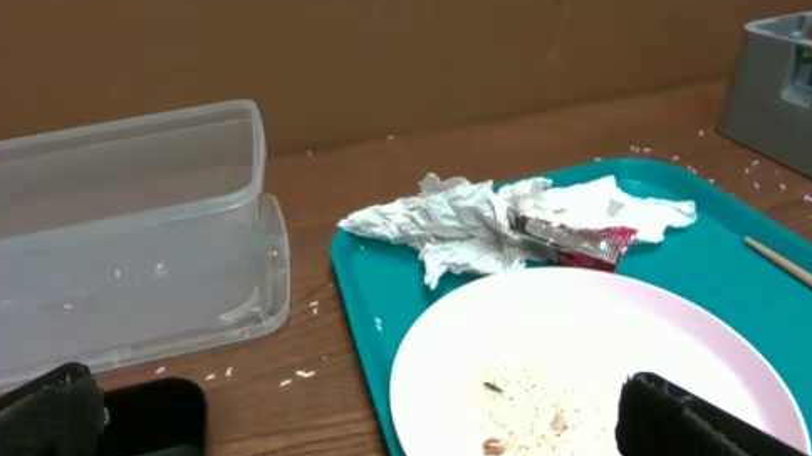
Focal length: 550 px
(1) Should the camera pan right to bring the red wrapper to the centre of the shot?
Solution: Yes
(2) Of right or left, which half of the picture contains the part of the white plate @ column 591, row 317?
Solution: Right
